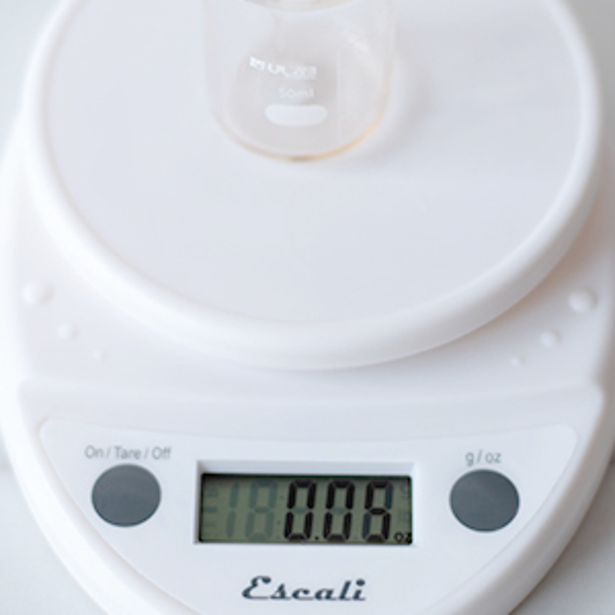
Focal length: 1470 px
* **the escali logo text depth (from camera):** 0.314 meters
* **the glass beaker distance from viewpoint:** 0.342 meters
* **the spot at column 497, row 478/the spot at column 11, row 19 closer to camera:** The spot at column 497, row 478
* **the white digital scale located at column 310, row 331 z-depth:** 0.314 meters
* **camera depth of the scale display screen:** 0.322 meters
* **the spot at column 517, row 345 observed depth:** 0.336 meters
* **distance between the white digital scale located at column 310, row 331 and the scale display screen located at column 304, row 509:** 0.041 meters
